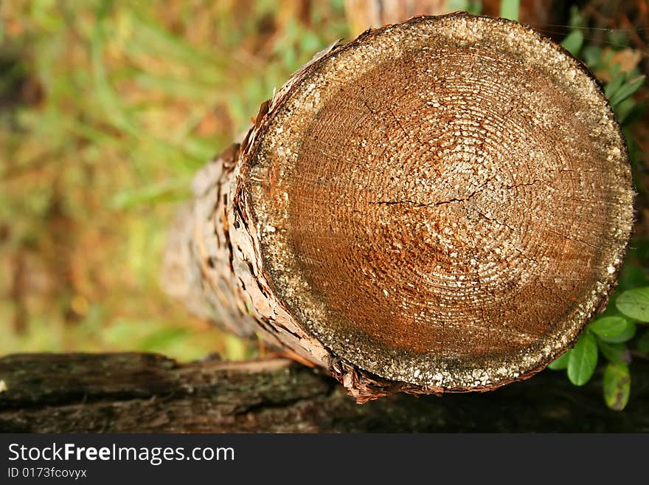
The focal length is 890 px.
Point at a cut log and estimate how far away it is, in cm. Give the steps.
Location: (420, 210)
Edge pixels: (177, 265), (623, 150)
Apparent size = √((623 − 177)² + (265 − 150)²) = 461 px
Real size ≈ 16.2 cm
Depth = focal length × real size ÷ apparent size = 890 × 16.2 ÷ 461 = 31.3 cm
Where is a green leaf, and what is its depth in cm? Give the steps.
Location: (582, 359)
Edge pixels: (576, 384), (589, 331)
Apparent size = √((589 − 576)² + (384 − 331)²) = 55 px
Real size ≈ 2.2 cm
Depth = focal length × real size ÷ apparent size = 890 × 2.2 ÷ 55 = 35.6 cm
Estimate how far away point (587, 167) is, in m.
0.317
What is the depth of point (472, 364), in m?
0.314
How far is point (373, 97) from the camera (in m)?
0.310
